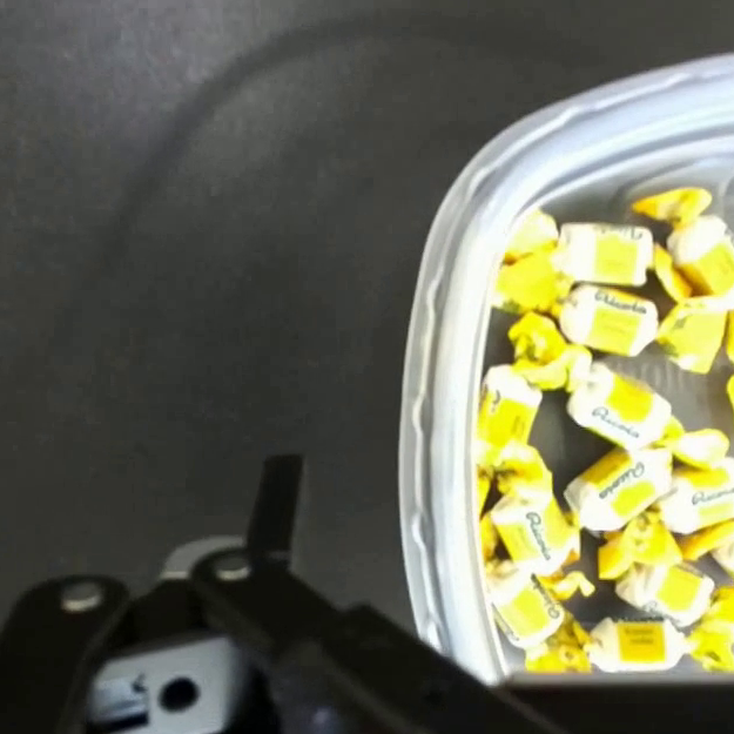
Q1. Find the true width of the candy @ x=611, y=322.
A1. 1.5 centimetres

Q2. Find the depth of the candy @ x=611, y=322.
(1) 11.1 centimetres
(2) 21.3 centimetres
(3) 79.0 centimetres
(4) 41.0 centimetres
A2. (2) 21.3 centimetres

